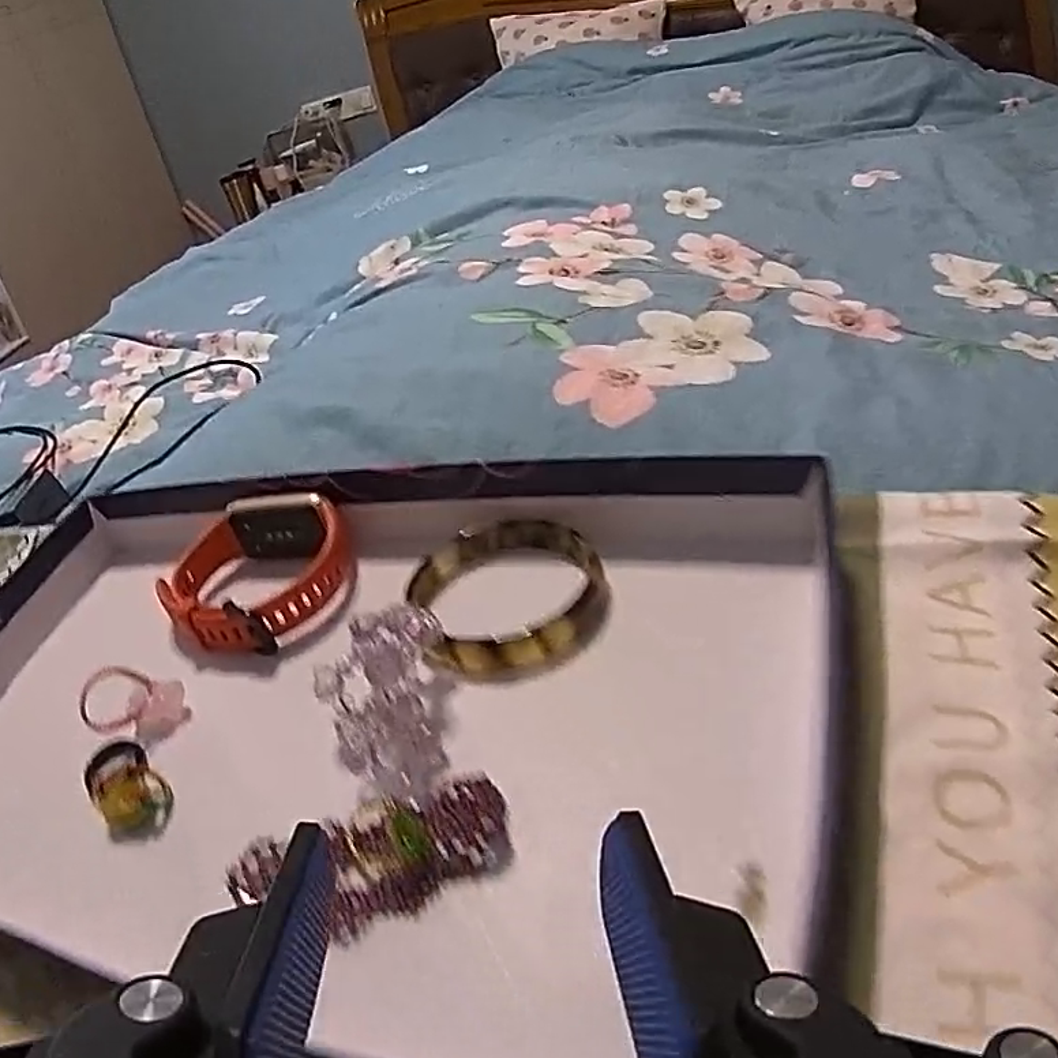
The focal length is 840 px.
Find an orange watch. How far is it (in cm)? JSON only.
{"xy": [280, 528], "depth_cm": 30.0}
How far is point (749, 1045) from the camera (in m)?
0.07
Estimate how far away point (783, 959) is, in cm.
15.4
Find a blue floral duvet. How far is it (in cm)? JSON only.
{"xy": [855, 244], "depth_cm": 66.8}
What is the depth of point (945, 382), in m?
0.43
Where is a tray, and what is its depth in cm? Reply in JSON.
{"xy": [704, 706], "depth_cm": 20.9}
